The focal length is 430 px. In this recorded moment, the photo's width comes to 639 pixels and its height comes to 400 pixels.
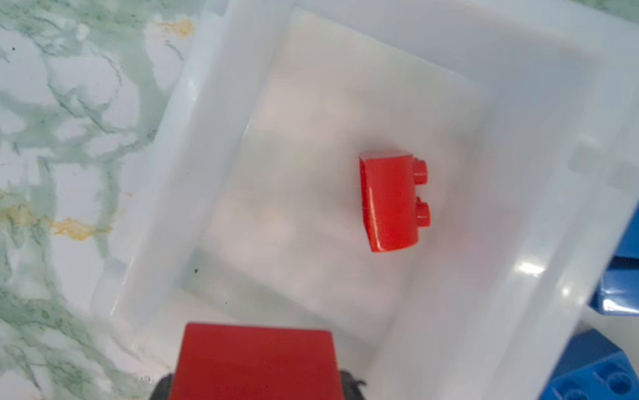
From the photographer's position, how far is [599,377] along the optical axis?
0.20m

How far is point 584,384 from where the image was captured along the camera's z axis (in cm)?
19.5

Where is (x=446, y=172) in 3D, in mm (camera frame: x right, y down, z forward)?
(55, -13, 206)

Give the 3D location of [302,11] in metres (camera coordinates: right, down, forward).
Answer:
(-0.008, -0.084, 0.199)

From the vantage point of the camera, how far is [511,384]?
137 mm

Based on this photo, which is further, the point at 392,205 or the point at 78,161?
the point at 78,161

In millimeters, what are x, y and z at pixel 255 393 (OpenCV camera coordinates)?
(-12, 33, 82)

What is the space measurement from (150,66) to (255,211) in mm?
90

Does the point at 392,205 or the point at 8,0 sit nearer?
the point at 392,205

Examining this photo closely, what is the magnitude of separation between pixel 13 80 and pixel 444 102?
228 millimetres

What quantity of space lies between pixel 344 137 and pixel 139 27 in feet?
0.39

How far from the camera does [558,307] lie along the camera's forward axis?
134mm

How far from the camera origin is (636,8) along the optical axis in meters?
0.20

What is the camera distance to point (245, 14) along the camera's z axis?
13.5 centimetres

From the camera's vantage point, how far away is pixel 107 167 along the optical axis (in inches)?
8.54

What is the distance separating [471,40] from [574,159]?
4.9cm

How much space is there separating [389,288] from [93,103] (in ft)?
0.57

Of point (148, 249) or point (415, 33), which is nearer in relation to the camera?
point (148, 249)

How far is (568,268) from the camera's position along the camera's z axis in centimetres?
13.2

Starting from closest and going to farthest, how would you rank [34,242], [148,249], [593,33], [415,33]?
[593,33] → [148,249] → [415,33] → [34,242]

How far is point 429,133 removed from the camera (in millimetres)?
204

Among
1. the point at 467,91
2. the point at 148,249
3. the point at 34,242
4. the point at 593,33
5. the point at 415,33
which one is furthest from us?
the point at 34,242

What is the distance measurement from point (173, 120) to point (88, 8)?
0.418ft
